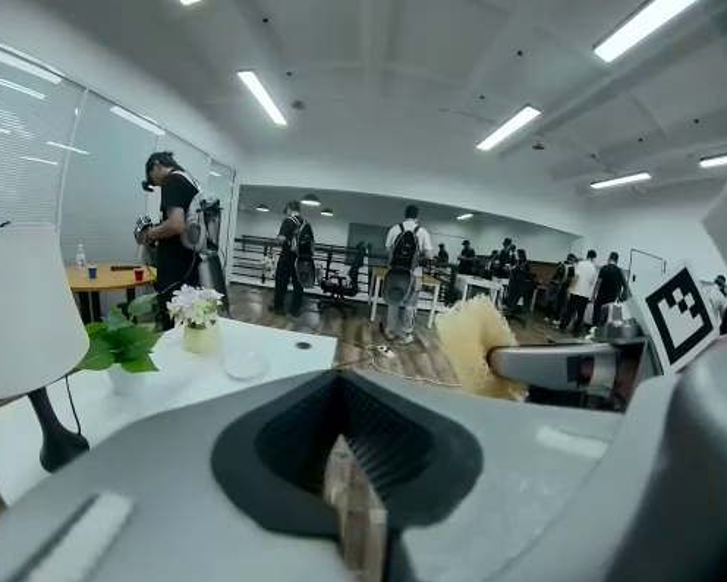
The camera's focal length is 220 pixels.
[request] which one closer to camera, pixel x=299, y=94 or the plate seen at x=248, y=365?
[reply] the plate seen at x=248, y=365
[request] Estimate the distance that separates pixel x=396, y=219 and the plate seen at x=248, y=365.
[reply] 4.45 meters
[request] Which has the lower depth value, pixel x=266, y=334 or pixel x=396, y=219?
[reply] pixel x=266, y=334
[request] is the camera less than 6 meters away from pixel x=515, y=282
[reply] yep
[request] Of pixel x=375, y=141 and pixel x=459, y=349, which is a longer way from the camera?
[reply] pixel x=375, y=141
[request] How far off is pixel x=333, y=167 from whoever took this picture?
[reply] 3.62 meters
